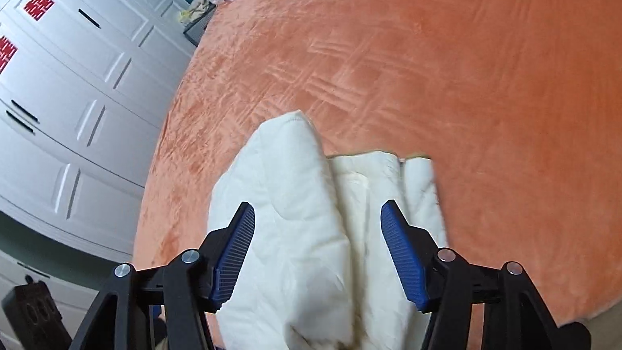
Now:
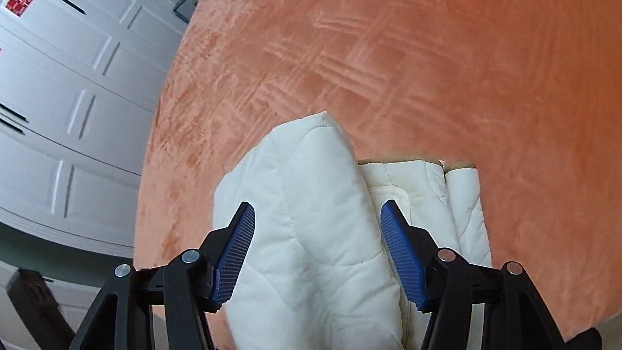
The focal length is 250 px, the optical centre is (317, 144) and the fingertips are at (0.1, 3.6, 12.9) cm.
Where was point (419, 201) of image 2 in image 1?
[374, 183]
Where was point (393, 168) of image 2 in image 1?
[357, 159]
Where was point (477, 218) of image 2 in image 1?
[430, 200]
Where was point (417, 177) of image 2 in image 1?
[375, 164]
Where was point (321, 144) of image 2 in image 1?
[294, 136]
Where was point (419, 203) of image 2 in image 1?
[374, 184]
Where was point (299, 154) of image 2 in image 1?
[273, 147]
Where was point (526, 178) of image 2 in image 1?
[486, 173]
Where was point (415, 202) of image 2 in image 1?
[371, 184]
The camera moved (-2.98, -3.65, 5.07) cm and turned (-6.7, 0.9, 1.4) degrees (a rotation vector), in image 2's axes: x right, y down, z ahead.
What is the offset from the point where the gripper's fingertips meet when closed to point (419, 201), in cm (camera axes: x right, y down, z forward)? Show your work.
In image 1: (374, 183)
Lens distortion: too large to triangulate
Depth by eye ≈ 17.9 cm
Right of the camera ≈ 8.0 cm
Down from the camera ≈ 4.4 cm
From the fingertips = (right, down, depth) - fingertips = (8.0, 4.4, 17.9) - (0.1, 3.6, 12.9) = (7.9, 0.8, 5.0) cm
Between the fingers? no
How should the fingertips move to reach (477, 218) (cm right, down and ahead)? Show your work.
In image 1: (430, 200)
Lens distortion: too large to triangulate
Depth by eye ≈ 17.2 cm
Right of the camera ≈ 13.5 cm
Down from the camera ≈ 6.2 cm
From the fingertips = (right, down, depth) - fingertips = (13.5, 6.2, 17.2) - (0.1, 3.6, 12.9) = (13.4, 2.6, 4.3) cm
Between the fingers? no
